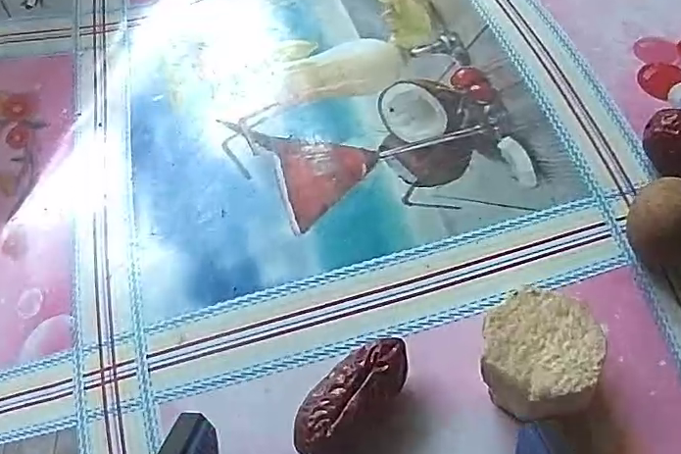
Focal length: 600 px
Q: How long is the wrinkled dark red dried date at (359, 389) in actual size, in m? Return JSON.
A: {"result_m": 0.033}
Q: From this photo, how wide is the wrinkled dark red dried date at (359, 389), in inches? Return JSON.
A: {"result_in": 0.6}
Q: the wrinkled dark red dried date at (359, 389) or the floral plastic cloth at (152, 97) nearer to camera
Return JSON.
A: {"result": "wrinkled dark red dried date"}
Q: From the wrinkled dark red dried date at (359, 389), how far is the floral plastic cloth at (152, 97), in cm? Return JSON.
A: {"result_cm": 13.0}
